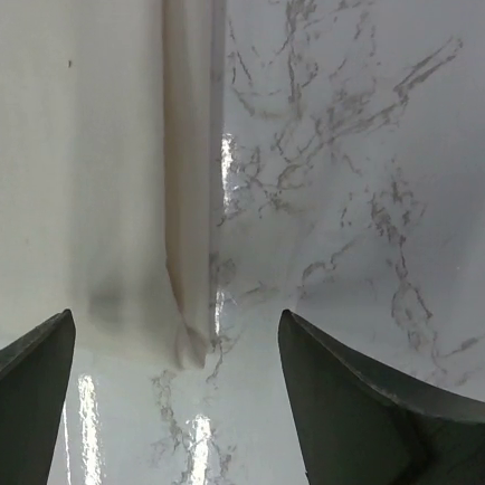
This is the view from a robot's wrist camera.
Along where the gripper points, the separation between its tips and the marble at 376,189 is 2.3cm.
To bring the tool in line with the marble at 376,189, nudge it right.
